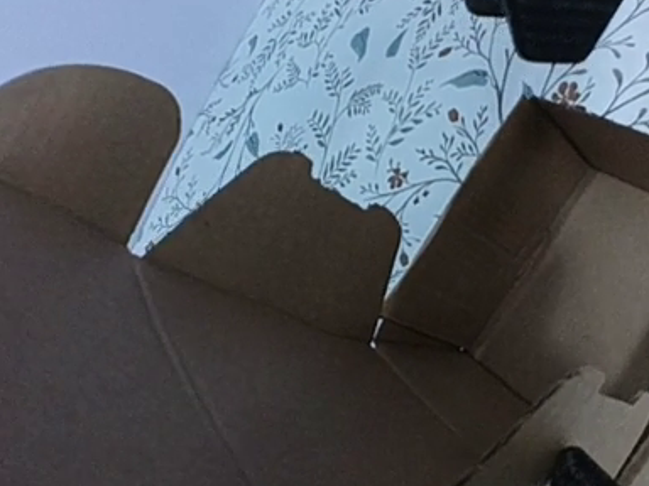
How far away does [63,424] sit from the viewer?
0.078 m

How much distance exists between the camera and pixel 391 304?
0.704 ft

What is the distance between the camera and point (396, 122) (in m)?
0.340

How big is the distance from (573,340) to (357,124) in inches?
8.13

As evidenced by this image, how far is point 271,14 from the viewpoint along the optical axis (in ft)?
1.716

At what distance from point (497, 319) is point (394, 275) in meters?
0.070

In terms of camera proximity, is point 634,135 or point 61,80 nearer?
point 61,80

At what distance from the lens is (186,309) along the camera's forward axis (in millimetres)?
142

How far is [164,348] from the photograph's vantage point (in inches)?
4.66

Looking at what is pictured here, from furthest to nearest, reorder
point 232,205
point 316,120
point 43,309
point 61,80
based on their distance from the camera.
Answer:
point 316,120 > point 232,205 > point 61,80 > point 43,309

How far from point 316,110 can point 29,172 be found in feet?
0.945

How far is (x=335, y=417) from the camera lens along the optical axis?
0.449 ft

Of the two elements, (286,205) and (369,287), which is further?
(369,287)

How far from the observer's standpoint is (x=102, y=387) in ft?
0.304

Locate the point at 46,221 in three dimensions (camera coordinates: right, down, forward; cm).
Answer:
(-6.8, -0.4, 13.1)

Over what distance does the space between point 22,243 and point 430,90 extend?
26.6 centimetres

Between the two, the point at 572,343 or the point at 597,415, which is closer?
the point at 597,415

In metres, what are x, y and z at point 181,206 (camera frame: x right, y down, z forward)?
(-0.127, -0.031, 0.504)

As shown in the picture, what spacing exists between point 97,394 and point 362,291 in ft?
0.394

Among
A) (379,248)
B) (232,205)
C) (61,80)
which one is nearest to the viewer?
(61,80)

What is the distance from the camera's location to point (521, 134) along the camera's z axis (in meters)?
0.205

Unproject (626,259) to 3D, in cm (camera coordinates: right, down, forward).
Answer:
(11.9, 0.8, 20.8)

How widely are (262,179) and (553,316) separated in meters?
0.135
